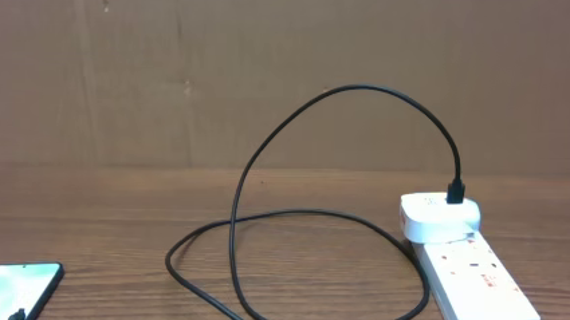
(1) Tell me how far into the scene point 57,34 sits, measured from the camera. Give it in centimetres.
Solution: 59.0 centimetres.
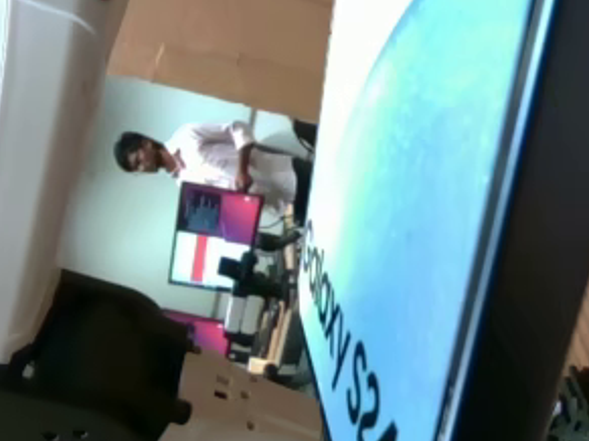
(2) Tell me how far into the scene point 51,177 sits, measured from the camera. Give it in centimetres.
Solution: 26.5 centimetres.
